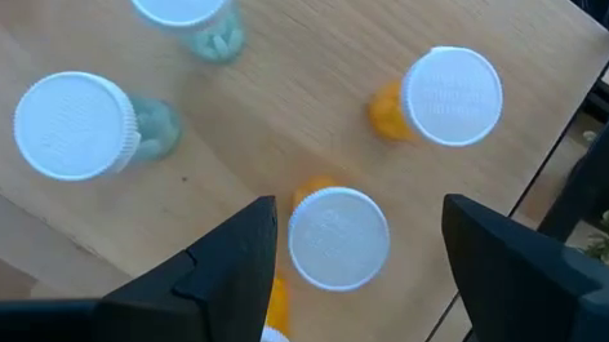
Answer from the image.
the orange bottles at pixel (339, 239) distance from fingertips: 0.4 in.
